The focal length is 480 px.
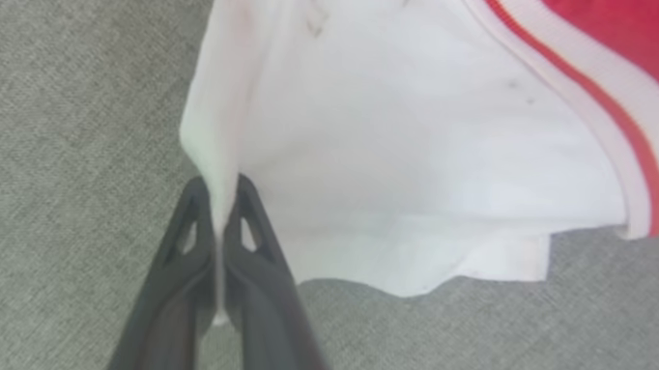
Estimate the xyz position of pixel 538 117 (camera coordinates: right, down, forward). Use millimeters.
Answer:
(57, -19, 141)

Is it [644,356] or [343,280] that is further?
[644,356]

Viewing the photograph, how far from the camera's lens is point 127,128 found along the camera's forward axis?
0.400 ft

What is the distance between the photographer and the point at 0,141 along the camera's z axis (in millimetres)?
117

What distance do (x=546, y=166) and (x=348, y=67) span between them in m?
0.06

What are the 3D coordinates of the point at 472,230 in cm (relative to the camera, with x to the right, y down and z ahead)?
(4.0, 1.3, 14.5)

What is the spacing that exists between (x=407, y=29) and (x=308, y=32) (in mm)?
27

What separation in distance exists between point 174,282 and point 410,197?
82 mm

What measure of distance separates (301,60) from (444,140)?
45 millimetres

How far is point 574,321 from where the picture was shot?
15.7cm

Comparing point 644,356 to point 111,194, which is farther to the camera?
point 644,356

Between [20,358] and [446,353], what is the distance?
127 millimetres

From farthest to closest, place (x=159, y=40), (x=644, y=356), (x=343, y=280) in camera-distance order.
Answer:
(x=644, y=356) > (x=343, y=280) > (x=159, y=40)

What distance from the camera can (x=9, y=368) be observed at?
0.13 meters

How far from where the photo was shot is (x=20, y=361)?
12.9 cm

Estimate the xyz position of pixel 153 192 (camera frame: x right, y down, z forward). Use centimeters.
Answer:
(-4.9, 0.2, 12.6)

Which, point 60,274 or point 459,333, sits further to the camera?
point 459,333

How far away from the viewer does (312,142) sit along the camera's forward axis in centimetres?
13.0

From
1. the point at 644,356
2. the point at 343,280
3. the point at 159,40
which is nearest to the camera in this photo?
the point at 159,40

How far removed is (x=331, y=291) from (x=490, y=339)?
0.165ft

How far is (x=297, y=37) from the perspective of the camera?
0.12 meters

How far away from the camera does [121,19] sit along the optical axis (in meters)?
0.12

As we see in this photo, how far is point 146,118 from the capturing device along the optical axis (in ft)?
0.40
